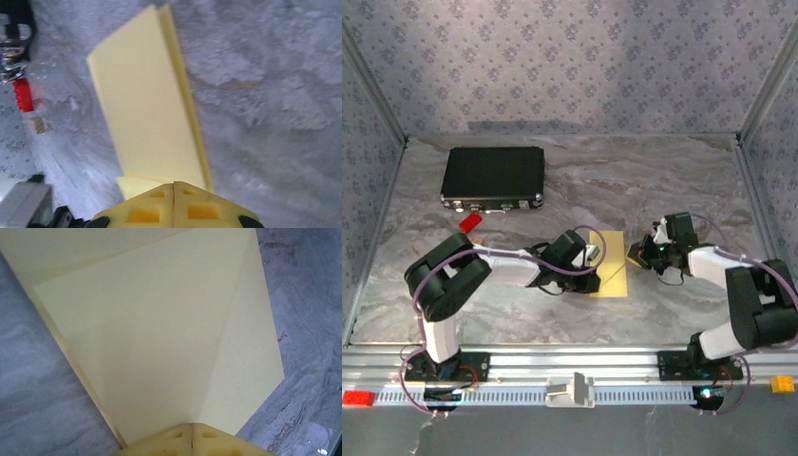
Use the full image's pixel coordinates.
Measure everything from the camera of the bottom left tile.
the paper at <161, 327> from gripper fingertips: 0.046 m
